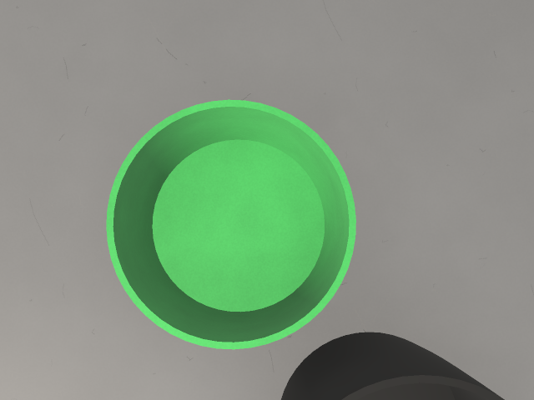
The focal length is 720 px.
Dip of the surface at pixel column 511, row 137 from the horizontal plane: 0 degrees
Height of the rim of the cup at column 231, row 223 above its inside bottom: 62 millimeters
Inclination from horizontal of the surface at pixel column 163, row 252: 0 degrees
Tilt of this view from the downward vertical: 3 degrees
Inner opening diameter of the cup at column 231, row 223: 78 millimeters
